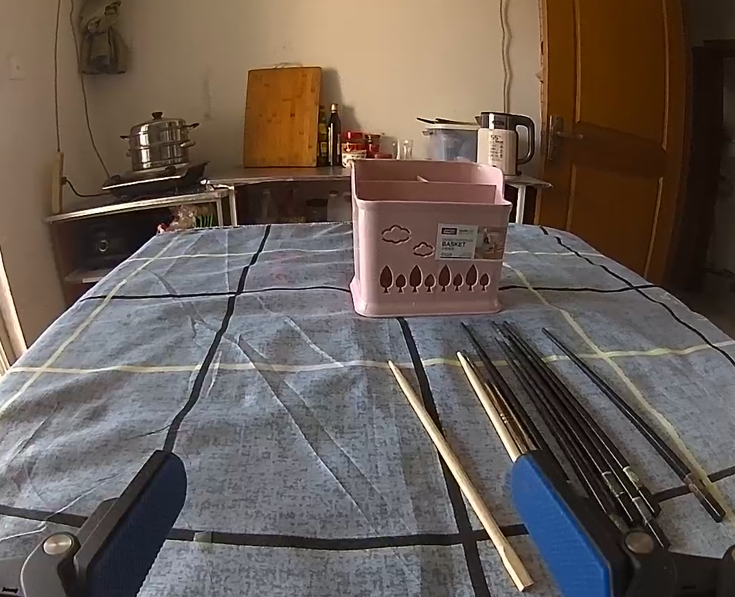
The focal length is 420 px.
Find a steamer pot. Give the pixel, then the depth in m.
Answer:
(158, 145), 1.340 m

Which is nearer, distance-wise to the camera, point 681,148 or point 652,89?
point 652,89

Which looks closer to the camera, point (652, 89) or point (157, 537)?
point (157, 537)

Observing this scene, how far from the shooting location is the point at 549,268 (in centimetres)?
53.7

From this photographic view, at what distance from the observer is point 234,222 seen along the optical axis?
1.37 metres

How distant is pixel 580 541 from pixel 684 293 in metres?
3.36

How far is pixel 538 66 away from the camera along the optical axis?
5.390ft

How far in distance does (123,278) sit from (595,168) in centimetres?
167.1

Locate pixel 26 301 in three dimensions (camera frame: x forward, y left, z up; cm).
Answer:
(113.1, 119.5, 1.8)

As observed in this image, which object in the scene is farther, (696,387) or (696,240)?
(696,240)

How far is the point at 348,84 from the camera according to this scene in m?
1.64

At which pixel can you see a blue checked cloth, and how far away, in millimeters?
(218, 404), 264 millimeters

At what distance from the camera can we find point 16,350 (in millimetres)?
1116

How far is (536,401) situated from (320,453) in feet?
0.51

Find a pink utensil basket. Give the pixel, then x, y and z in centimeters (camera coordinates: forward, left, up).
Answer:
(429,245), at (38.2, -5.7, 4.9)

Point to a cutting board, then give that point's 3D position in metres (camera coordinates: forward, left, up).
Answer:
(284, 115), at (1.604, 0.334, 0.761)

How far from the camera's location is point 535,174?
150.0 cm

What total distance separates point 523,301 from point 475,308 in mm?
69

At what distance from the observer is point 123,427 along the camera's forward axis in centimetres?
23.3

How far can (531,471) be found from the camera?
0.315ft

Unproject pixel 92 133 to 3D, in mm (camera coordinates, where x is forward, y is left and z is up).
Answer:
(1528, 1237, 788)
